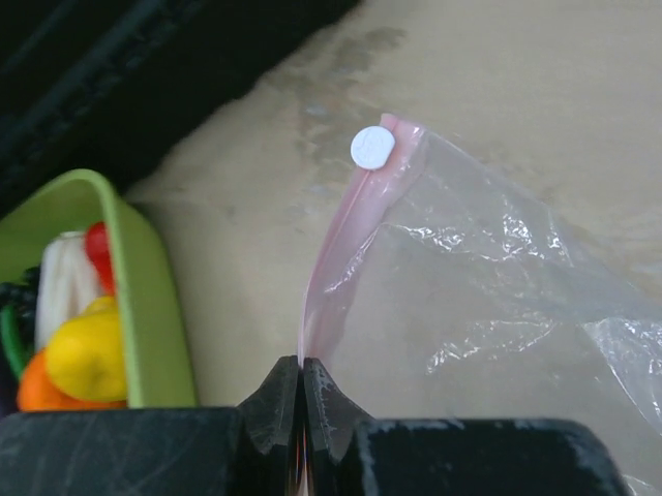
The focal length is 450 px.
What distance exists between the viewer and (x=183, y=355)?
333mm

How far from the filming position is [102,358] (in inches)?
11.01

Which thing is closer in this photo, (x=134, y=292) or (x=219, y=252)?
(x=134, y=292)

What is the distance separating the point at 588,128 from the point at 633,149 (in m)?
0.027

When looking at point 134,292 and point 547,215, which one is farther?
point 134,292

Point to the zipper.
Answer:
(341, 242)

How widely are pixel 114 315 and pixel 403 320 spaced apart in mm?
192

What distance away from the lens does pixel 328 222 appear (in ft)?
1.081

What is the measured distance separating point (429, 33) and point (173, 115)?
222 mm

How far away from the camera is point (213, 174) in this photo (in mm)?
395

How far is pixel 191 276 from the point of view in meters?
0.373

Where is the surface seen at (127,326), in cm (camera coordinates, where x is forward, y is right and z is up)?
(27.6, -12.9, -4.9)

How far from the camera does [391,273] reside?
11.51 inches

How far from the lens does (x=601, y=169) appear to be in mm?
261

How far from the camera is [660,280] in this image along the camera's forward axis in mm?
234

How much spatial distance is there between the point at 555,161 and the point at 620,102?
1.85 inches

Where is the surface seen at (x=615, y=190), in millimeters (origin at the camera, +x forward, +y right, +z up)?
(255, 157, 32)

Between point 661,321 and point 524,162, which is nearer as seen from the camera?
point 661,321

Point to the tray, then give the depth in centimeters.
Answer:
(156, 301), 32.5 centimeters
